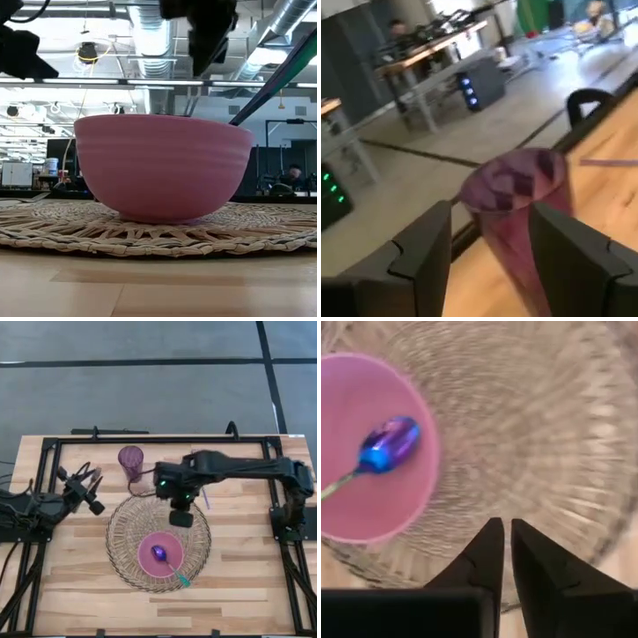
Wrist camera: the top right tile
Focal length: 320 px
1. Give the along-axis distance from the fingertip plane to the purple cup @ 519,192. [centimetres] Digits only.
17.5
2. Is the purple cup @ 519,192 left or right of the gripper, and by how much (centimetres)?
right by 4.3
